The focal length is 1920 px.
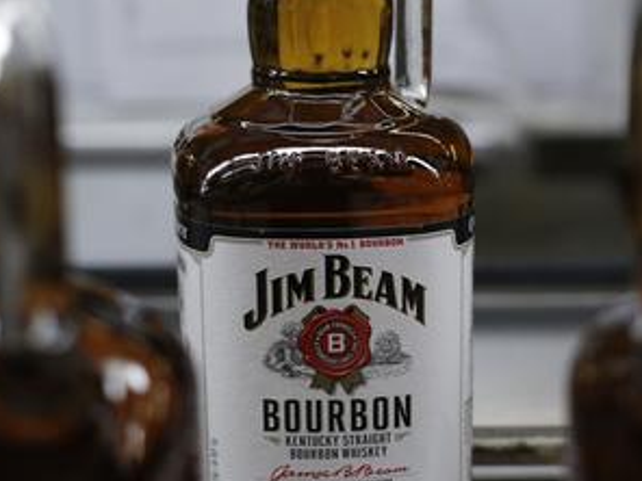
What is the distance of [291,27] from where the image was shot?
0.68 m

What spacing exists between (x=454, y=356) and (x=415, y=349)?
0.06 feet

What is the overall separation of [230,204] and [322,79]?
2.6 inches

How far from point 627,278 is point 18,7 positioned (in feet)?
2.25

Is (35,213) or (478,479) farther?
(478,479)

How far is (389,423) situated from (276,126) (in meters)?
0.11

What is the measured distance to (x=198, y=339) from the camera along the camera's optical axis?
0.66 m

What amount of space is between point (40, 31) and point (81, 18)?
6.34 feet

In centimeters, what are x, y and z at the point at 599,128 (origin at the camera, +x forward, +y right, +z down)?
(225, 33, -13)

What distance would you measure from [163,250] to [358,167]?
4.52ft

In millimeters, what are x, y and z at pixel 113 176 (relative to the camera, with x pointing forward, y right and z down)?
(2149, -232, -72)

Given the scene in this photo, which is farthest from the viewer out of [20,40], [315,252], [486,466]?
[486,466]

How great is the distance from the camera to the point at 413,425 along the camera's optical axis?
659 millimetres

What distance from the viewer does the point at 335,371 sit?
0.64m

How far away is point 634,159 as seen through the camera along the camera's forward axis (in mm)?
437

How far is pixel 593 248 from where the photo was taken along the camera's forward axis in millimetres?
2149

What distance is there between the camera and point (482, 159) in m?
2.13

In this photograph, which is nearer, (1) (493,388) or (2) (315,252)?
(2) (315,252)

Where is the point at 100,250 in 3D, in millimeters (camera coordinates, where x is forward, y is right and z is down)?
(1957, -224, 10)

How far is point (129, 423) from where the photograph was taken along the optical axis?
0.43 metres

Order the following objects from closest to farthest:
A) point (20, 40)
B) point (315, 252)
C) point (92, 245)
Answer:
point (20, 40) → point (315, 252) → point (92, 245)

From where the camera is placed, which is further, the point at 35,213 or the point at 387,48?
the point at 387,48

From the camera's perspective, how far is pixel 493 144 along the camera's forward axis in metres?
2.14
